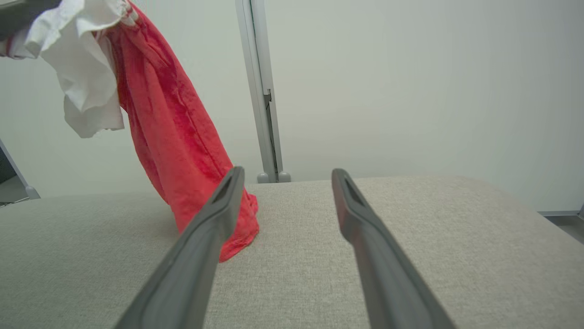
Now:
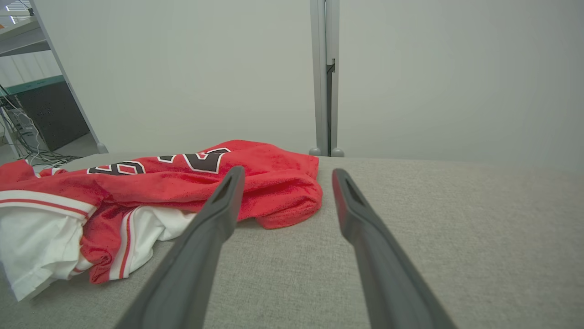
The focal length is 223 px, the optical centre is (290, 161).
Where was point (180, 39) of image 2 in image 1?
hidden
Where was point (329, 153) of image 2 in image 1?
[277, 177]
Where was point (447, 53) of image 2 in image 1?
[367, 80]
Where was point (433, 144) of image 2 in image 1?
[368, 160]
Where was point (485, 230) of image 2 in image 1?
hidden
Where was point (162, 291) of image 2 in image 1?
on the gripper
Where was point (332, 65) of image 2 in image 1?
[268, 94]
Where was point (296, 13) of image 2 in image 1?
[229, 48]
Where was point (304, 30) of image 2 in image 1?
[238, 63]
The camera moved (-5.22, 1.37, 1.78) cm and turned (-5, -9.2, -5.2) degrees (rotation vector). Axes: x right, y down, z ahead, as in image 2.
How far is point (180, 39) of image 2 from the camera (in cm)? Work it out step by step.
Same point in image 1: hidden, so can't triangulate
Depth ≈ 64.4 cm
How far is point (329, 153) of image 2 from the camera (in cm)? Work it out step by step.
Same point in image 1: (277, 177)
Lens distortion: small
With the camera's turn undone = (277, 177) rotated by (5, 9.2, 5.2) degrees = (312, 158)
Shift in x = 312 − 329 = -17 px
Pixels from centre = 312 − 290 = 22 px
Depth = (focal length × move right − pixels from centre × move ahead) / shift = (223 × (-5.22) − 22 × 1.78) / (-17) = (-1164.06 − 39.16) / (-17) = -1203.22 / (-17) = 70.8 cm
